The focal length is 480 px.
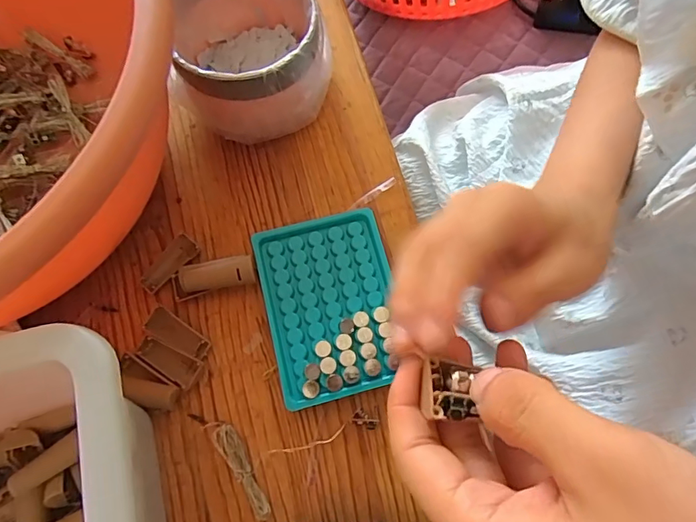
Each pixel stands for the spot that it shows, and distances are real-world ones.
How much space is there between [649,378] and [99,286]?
0.38m

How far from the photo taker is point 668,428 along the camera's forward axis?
24.3 cm

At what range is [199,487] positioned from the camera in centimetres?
32.5

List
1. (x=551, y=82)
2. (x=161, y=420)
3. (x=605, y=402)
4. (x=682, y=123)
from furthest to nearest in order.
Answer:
(x=551, y=82) → (x=161, y=420) → (x=605, y=402) → (x=682, y=123)

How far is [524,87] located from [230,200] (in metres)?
0.25

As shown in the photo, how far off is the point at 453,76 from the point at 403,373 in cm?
45.4

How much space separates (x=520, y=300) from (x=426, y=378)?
0.153ft

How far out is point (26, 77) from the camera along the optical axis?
0.40m

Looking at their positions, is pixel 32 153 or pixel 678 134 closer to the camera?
pixel 678 134

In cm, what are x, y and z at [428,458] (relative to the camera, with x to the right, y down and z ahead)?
(2.4, 6.0, 14.5)

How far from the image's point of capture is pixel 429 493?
0.14 metres

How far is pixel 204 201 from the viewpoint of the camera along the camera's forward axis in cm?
38.7

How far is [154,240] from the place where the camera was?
0.39 meters

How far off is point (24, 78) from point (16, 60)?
0.087ft

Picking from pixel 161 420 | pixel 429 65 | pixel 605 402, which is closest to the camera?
pixel 605 402

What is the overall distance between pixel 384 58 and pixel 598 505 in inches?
20.88

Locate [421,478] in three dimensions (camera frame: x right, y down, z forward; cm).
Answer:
(2.2, 6.4, 14.1)

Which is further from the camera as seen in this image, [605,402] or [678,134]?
[605,402]

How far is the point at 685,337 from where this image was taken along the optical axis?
0.27m

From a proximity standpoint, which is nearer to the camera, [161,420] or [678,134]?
[678,134]

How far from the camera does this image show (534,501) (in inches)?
4.84

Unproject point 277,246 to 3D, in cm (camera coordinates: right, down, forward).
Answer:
(-5.3, -1.1, 36.7)

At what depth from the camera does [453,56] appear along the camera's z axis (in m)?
0.53
